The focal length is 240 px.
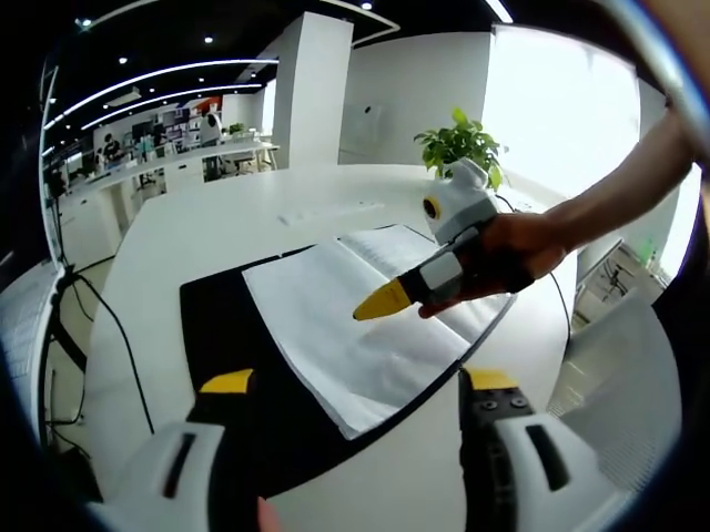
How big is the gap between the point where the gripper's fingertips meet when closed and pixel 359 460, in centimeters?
11.4

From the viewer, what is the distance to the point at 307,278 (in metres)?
0.34

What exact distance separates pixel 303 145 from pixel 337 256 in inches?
107.94

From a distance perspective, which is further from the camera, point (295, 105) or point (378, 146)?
point (378, 146)

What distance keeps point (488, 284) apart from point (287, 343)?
0.23 m

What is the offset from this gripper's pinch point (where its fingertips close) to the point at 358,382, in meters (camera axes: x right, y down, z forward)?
(-0.003, 0.058, 0.099)

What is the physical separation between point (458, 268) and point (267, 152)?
2.75m

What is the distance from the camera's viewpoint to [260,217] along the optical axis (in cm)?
52.3

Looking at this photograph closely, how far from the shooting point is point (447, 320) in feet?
0.95

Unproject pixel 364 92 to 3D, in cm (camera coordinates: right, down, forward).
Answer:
(9.6, -266.3, 286.2)

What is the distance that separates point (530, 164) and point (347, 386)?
8.614ft

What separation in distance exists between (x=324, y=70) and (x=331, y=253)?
2.94 m

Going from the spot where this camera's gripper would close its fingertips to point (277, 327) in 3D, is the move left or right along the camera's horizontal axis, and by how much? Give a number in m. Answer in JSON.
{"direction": "left", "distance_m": 0.100}

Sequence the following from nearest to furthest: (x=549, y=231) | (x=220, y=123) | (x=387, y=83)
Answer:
(x=549, y=231)
(x=387, y=83)
(x=220, y=123)

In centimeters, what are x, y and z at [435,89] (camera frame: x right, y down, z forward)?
(95.1, -218.4, 215.5)

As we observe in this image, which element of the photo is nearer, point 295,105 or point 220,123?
point 295,105

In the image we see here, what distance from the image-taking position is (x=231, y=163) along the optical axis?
11.545 feet

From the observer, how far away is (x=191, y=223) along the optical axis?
1.568 feet

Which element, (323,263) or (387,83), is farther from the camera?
(387,83)

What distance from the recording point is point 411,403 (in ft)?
0.66

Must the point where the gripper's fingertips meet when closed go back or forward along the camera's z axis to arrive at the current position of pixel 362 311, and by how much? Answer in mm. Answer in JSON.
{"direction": "forward", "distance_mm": 90}

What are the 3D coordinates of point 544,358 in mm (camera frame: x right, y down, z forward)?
(273, 135, 242)

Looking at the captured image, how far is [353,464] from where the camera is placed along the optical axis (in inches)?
5.73

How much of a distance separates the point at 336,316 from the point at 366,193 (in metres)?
0.56

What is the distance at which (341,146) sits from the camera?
3.52 metres

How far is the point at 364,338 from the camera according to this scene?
262 mm

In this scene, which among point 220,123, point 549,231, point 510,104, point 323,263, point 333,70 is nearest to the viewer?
point 549,231
